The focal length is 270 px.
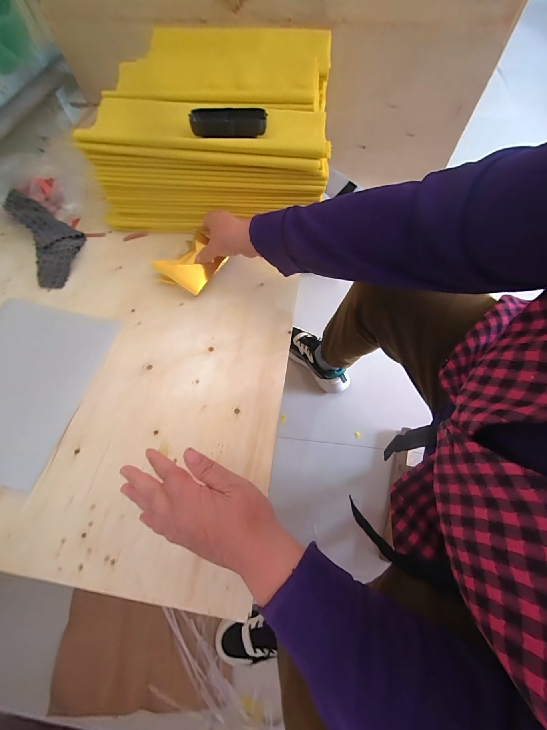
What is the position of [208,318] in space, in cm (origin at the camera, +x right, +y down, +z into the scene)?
(-10.2, -7.3, 43.0)

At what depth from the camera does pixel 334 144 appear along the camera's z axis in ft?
2.45

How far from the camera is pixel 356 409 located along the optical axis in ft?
2.62

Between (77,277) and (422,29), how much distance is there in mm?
853

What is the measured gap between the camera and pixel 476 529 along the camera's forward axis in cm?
20.2

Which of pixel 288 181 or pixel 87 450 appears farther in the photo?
pixel 288 181

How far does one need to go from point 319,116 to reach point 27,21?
0.72 m

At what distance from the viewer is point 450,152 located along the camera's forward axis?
737 millimetres

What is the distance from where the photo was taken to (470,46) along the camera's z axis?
1.900 ft

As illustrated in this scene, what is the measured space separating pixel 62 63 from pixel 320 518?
1.33 metres

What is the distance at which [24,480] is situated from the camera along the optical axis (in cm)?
33.3

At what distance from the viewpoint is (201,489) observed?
0.24 metres

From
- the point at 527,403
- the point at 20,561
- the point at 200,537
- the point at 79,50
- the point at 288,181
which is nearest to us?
the point at 527,403

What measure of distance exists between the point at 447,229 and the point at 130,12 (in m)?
0.93

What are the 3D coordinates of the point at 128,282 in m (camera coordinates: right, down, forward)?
(-0.249, -0.142, 0.472)

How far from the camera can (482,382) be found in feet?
0.79

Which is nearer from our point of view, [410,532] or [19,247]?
[410,532]

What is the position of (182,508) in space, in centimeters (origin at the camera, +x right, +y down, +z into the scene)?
(-7.9, 12.3, 23.6)

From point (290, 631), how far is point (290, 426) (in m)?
0.55

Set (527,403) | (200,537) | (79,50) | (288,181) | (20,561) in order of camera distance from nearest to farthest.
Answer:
(527,403) → (200,537) → (20,561) → (288,181) → (79,50)

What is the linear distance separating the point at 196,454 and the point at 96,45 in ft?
3.48

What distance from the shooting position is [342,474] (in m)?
0.72
